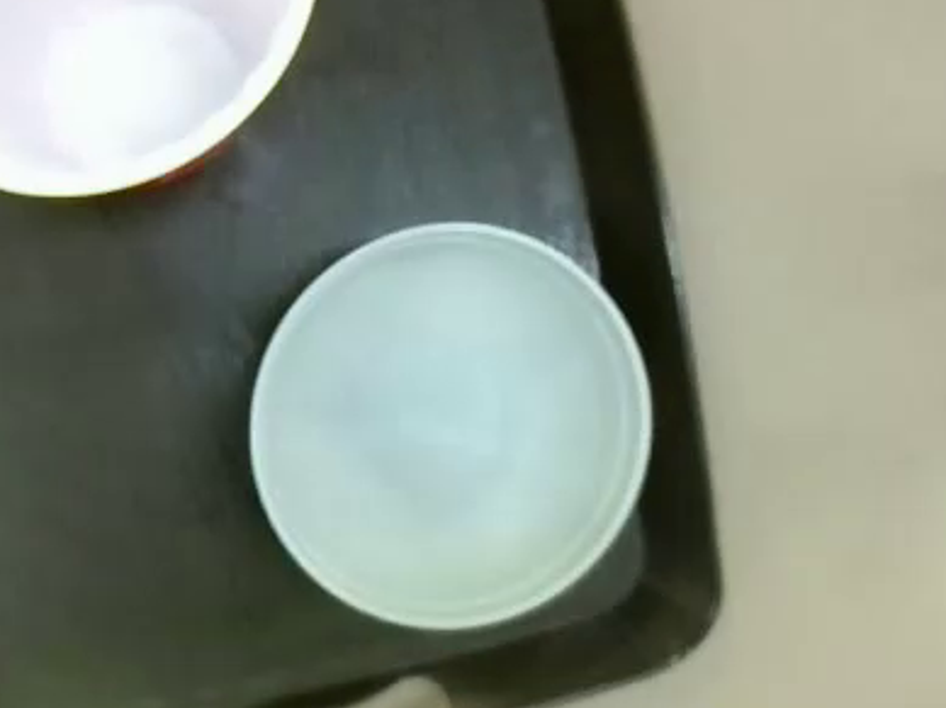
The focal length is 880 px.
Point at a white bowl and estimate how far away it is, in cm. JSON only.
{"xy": [455, 412], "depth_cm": 27.2}
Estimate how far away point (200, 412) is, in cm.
28.0
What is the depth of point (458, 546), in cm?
27.1
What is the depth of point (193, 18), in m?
0.242
